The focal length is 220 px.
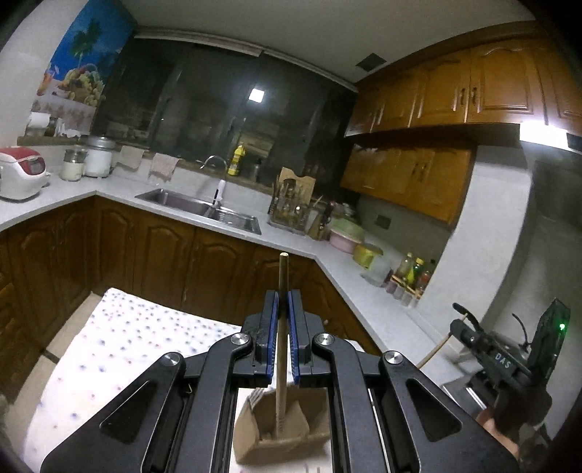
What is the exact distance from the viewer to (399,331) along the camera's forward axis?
0.719 m

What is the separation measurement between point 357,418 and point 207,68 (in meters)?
2.198

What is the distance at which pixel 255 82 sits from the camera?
1592 mm

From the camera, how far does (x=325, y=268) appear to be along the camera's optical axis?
1178 millimetres

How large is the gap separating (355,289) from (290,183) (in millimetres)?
870

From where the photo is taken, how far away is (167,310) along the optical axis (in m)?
0.519

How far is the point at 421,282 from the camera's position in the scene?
3.427 ft

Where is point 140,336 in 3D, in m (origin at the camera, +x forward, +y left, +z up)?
(0.396, 0.311, -0.215)

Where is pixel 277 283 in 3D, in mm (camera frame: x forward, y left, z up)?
(1360, 16, -271)

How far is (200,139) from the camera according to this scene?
1655mm

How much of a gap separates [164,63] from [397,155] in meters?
2.075

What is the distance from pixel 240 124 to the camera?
168.5 cm

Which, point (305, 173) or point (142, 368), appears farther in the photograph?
point (305, 173)

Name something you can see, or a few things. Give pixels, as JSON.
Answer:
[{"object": "tan wooden utensil holder", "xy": [269, 433]}]

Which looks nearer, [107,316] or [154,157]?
[107,316]

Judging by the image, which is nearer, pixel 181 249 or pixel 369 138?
pixel 181 249

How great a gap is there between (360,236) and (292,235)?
548 mm

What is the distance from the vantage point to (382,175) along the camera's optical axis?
132.3 centimetres
